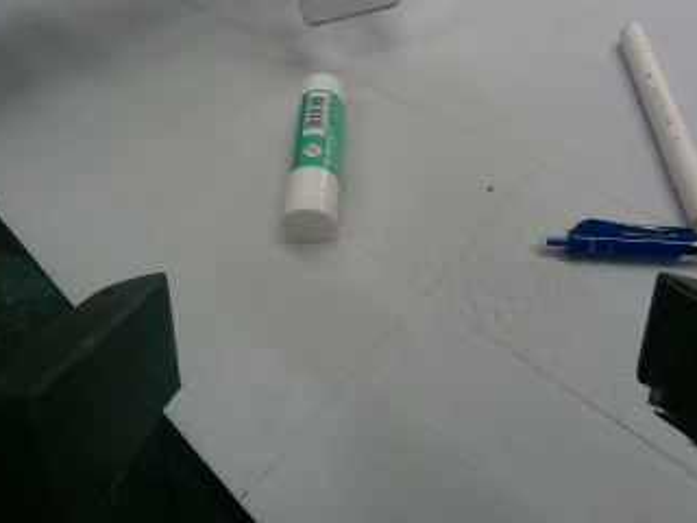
Check: point (353, 410) nearer than 40 cm to camera? True or false? true
need distance point (610, 399) to the white stick located at (671, 125) approx 13.8 cm
Quick one: depth of point (578, 290)? Estimated at 19.3 cm.
Give the depth of the white stick located at (671, 125) relative to the camera. I'd estimate 21.9 cm.
From the camera's point of view, which is nearer: point (674, 131) or the blue pen located at (687, 242)? It's the blue pen located at (687, 242).
Along the viewing direction, how far away is the sheet located at (425, 360)? That's 18.8 cm.
How far does the camera sit from the glue stick located at (316, 155)? Somewhere near 22.5 cm.
What's the range from the camera to point (610, 399)? It's 16.9 cm away.
